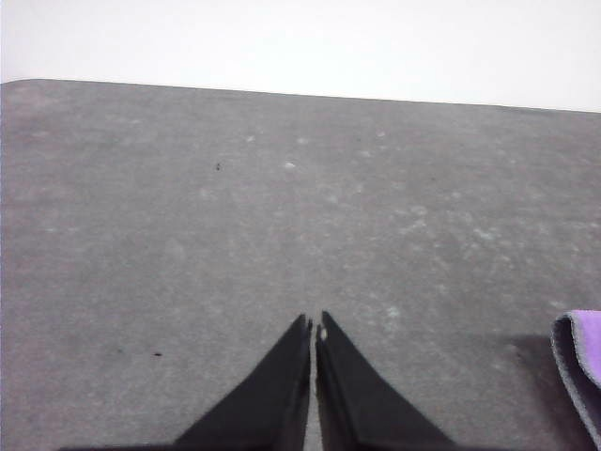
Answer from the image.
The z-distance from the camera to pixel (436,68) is 69.5 cm.
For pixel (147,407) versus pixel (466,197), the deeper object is pixel (466,197).
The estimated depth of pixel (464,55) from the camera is 68.7 cm.
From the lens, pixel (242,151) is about 50.1 cm away.
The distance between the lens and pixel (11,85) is 63.7 cm.
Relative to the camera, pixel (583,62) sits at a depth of 70.3 cm.
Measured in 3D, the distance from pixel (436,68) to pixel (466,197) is 33.6 cm.
